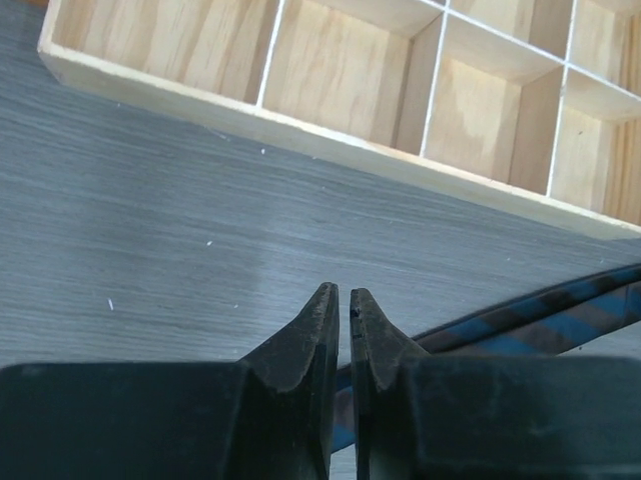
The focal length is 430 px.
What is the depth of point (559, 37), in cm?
34.3
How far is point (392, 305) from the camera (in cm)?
32.8
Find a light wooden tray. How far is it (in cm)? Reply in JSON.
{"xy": [489, 100], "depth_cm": 36.0}
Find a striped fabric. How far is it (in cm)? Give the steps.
Pixel: (542, 324)
Edge pixels: (591, 276), (605, 333)
Size in pixels = sqrt((605 - 591)^2 + (333 - 276)^2) = 59 px
Real size ≈ 5.2 cm
Distance from the camera = focal length * real size / size in pixels = 430 * 5.2 / 59 = 37.9 cm
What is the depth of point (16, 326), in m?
0.248
